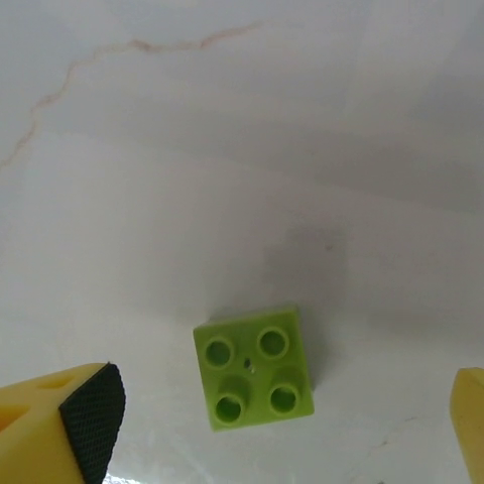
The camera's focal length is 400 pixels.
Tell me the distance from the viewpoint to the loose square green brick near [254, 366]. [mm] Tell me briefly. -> Depth: 116 millimeters.
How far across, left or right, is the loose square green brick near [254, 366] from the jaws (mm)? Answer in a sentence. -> It's 9 millimeters left.
